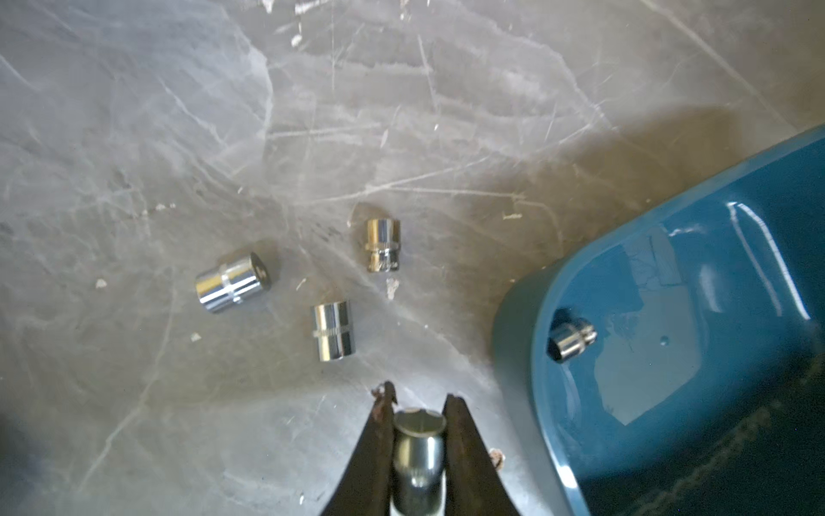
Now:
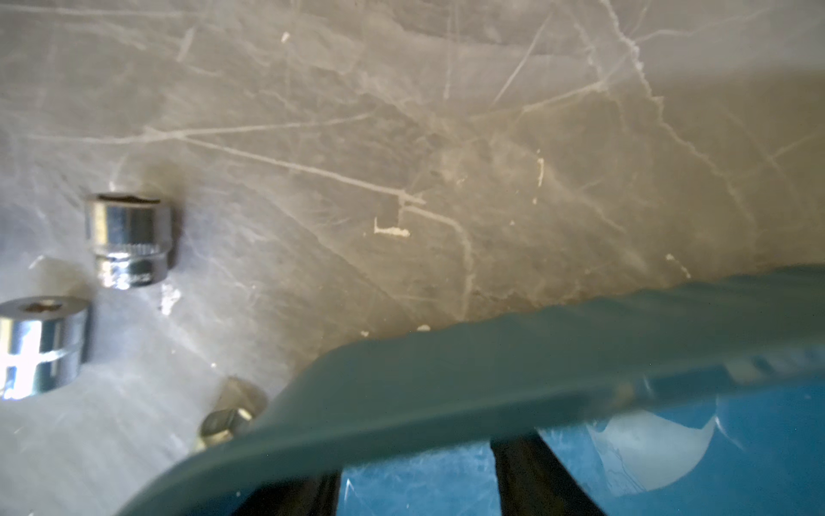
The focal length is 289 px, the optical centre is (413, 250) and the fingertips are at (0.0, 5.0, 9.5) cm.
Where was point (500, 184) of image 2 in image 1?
[559, 180]
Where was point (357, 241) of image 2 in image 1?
[496, 225]
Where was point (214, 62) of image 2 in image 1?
[401, 145]
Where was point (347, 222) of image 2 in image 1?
[488, 216]
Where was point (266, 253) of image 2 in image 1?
[447, 244]
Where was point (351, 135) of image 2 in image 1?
[480, 170]
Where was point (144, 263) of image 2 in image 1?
[394, 255]
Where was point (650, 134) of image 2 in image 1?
[618, 144]
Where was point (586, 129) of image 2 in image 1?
[589, 146]
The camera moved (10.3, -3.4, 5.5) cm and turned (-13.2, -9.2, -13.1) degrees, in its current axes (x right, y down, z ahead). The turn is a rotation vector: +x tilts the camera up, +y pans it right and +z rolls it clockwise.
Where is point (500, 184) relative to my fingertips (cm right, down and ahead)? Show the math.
In image 1: (559, 180)
Lens distortion: small
Corrected for the turn = (559, 180) rotated by (13.2, 9.2, 13.1) degrees = (661, 141)
Disparity in x = 661 - 500 = 161 px
Pixels from centre = 661 - 413 = 248 px
Depth = (focal length × move right - pixels from centre × move ahead) / disparity = (289 × 10.3 - 248 × 5.5) / 161 = (2976.7 - 1364) / 161 = 1612.7 / 161 = 10.0 cm
Right of the camera = (x - centre x) × depth / focal length = (500 - 413) × 10.0 / 289 = 3.0 cm
Down from the camera = (y - centre y) × depth / focal length = (184 - 250) × 10.0 / 289 = -2.3 cm
Offset = (right, down, depth) - fingertips = (3.0, -2.3, 10.0) - (0.0, 5.0, 9.5) = (3.0, -7.3, 0.5) cm
If I closed now, would that point be between the fingertips? no
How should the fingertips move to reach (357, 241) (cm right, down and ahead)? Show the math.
In image 1: (496, 225)
Lens distortion: small
Corrected for the turn = (496, 225) rotated by (13.2, 9.2, 13.1) degrees = (566, 180)
Disparity in x = 566 - 357 = 209 px
Pixels from centre = 566 - 413 = 153 px
Depth = (focal length × move right - pixels from centre × move ahead) / disparity = (289 × 10.3 - 153 × 5.5) / 209 = (2976.7 - 841.5) / 209 = 2135.2 / 209 = 10.2 cm
Right of the camera = (x - centre x) × depth / focal length = (357 - 413) × 10.2 / 289 = -2.0 cm
Down from the camera = (y - centre y) × depth / focal length = (241 - 250) × 10.2 / 289 = -0.3 cm
Offset = (right, down, depth) - fingertips = (-2.0, -0.3, 10.2) - (0.0, 5.0, 9.5) = (-2.0, -5.3, 0.7) cm
If I closed now, would that point be between the fingertips? no
